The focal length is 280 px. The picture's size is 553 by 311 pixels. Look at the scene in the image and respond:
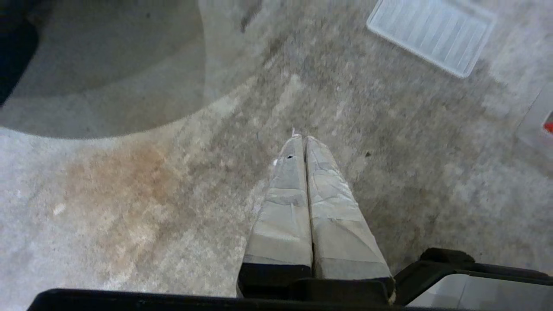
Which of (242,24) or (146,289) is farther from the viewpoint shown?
(242,24)

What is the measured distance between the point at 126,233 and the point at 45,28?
1.772ft

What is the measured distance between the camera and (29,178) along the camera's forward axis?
2.069ft

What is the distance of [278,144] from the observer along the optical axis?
64.0 centimetres

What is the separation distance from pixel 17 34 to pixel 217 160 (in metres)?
0.519

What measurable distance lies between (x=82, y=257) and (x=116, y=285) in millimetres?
101

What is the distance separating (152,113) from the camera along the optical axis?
2.141 ft

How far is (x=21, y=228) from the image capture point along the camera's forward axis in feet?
2.021

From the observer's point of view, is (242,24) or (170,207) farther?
(242,24)

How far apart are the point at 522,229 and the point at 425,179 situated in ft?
0.795

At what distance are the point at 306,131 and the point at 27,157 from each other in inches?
25.28

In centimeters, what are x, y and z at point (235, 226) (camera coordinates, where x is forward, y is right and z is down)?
(62.1, -9.0, 14.5)

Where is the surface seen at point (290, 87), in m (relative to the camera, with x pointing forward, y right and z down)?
(0.664, 0.034, -0.175)

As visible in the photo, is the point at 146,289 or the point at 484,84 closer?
the point at 146,289

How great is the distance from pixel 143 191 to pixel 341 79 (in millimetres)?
528

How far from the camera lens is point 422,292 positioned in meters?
0.370

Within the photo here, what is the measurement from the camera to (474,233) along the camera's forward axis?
0.625 meters

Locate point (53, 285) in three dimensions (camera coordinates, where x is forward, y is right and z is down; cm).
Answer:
(58.4, -46.7, 26.1)

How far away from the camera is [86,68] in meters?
0.666

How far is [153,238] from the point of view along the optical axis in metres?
0.616

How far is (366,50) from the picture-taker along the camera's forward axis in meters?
0.678
